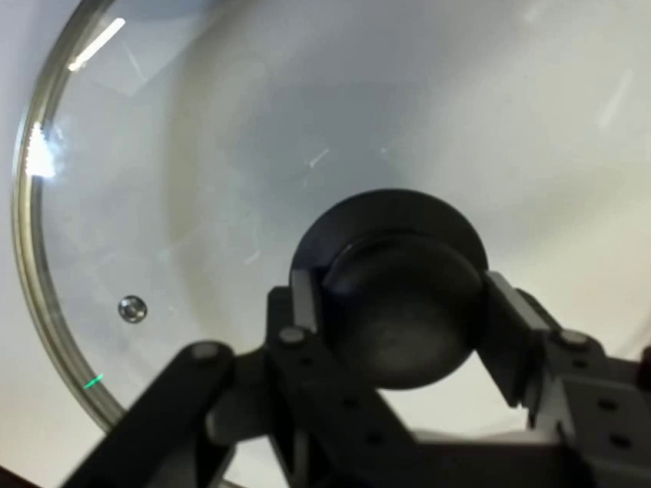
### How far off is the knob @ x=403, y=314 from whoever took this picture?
14.9 cm

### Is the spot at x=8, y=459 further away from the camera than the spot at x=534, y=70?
yes

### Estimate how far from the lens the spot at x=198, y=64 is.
20.3 cm

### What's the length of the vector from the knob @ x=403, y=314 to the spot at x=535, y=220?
10.8 cm

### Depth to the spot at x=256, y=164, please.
21.8 cm

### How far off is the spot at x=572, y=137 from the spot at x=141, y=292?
18.4 cm

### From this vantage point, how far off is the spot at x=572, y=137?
21.7 cm

